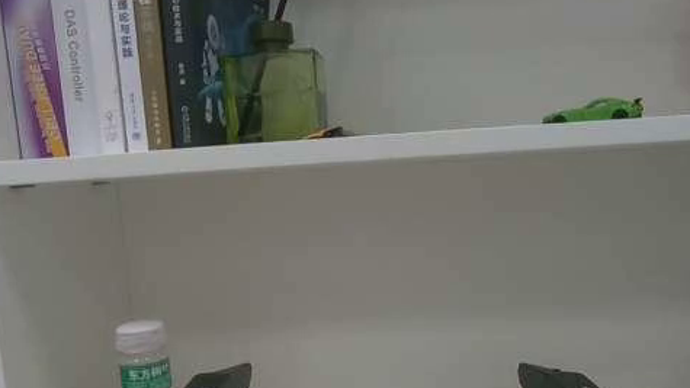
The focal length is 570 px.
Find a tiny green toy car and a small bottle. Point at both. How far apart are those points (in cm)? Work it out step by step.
Tiny green toy car: at (607, 108), depth ~ 48.6 cm
Small bottle: at (275, 83), depth ~ 52.7 cm
Difference in the image plane ~ 29.2 cm
Depth difference = 52.7 - 48.6 = 4.1 cm
Distance = sqrt(difference in the image plane**2 + depth difference**2) = sqrt(29.2**2 + 4.1**2) = 29.5 cm
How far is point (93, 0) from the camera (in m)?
0.463
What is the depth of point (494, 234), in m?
0.660
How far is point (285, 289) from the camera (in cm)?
67.8
